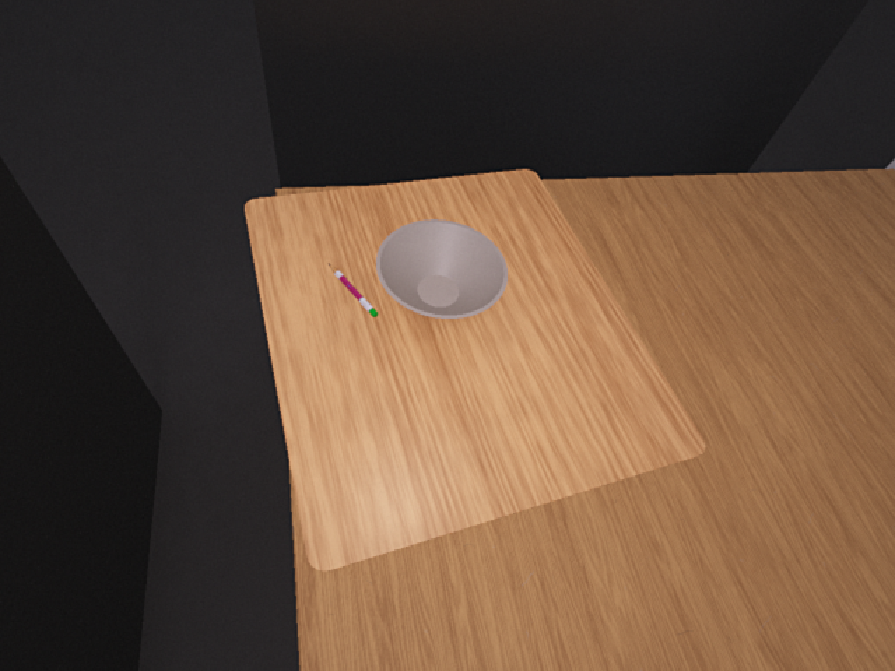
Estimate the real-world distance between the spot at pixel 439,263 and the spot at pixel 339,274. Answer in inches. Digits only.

5.1

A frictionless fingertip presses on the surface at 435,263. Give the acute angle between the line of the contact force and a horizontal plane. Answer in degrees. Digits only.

48

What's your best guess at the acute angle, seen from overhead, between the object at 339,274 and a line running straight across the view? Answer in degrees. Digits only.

49

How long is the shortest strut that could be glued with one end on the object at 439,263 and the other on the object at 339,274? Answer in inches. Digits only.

1.3

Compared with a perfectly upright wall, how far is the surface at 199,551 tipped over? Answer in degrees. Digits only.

90

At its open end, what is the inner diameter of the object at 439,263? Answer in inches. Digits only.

6.0

